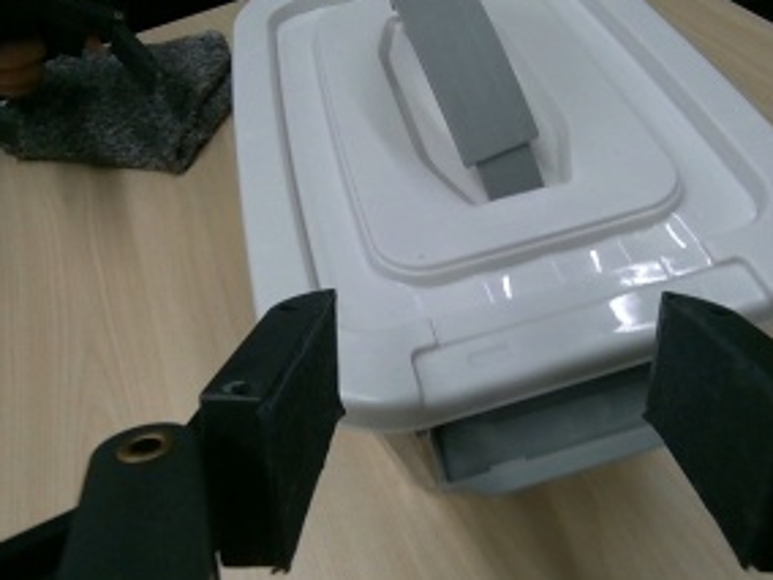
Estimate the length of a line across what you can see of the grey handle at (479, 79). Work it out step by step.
Actual size ≈ 2.4 cm
Edge pixels: (437, 99), (509, 67)
Apparent size = √((509 - 437)² + (99 - 67)²) = 79 px
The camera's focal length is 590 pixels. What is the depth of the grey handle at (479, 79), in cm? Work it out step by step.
Distance from the camera = focal length × actual size / apparent size = 590 × 2.4 / 79 = 17.9 cm
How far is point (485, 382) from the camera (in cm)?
14.6
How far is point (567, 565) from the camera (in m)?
0.237
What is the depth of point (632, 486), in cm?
25.3
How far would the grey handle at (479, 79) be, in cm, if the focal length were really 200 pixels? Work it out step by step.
Distance from the camera = focal length × actual size / apparent size = 200 × 2.4 / 79 = 6.1 cm
